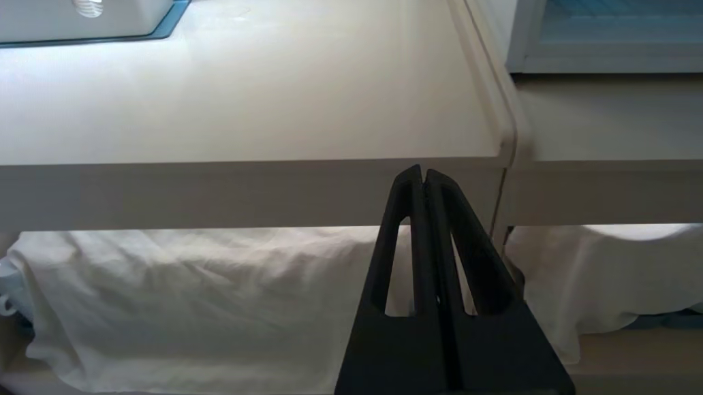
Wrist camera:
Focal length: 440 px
<question>Which sits closer to the camera, pixel (x=269, y=300) or pixel (x=240, y=208), in this frame?</question>
<answer>pixel (x=240, y=208)</answer>
<question>Work out whether pixel (x=123, y=292) or pixel (x=455, y=58) is the more distant one.</question>
<answer>pixel (x=123, y=292)</answer>
<question>I'm trying to tell which is farther from the camera, pixel (x=402, y=152) or pixel (x=363, y=31).</question>
<answer>pixel (x=363, y=31)</answer>
<question>What's the distance to pixel (x=90, y=196) from the camera position in inches?</question>
<answer>18.9</answer>
<question>Quick check: how far is pixel (x=402, y=152) from pixel (x=90, y=196) in inches?</question>
<answer>12.8</answer>
